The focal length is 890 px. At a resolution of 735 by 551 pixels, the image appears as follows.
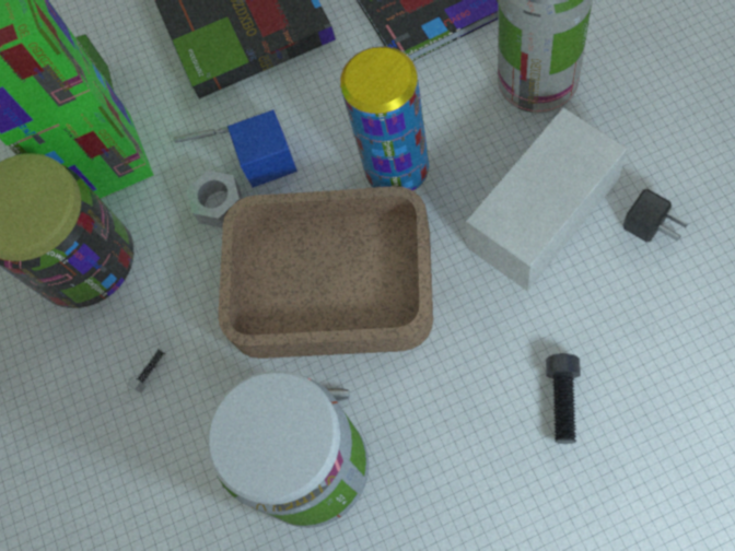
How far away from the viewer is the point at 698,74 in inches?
28.22

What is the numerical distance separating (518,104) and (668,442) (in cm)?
28.9

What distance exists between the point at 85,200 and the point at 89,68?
0.105 m

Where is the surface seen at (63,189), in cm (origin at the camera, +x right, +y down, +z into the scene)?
(-20.9, -5.9, 62.3)

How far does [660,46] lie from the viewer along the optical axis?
731mm

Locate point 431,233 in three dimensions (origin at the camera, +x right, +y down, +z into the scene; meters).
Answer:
(0.050, -0.033, 0.697)

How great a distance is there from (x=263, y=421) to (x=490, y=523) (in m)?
0.190

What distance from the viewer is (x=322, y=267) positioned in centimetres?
69.5

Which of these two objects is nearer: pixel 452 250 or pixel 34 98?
pixel 34 98

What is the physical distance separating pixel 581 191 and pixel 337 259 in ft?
0.637

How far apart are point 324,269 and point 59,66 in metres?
0.236

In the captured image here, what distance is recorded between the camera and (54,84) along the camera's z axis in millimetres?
610

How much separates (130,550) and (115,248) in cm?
22.1

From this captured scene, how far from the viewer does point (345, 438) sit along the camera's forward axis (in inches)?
21.09

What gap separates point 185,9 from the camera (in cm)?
77.9

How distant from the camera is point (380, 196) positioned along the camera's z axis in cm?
67.6

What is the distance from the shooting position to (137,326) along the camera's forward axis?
70.0cm

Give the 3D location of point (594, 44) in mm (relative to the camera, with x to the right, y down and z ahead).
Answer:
(192, -195, 740)

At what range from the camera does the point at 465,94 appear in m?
0.738
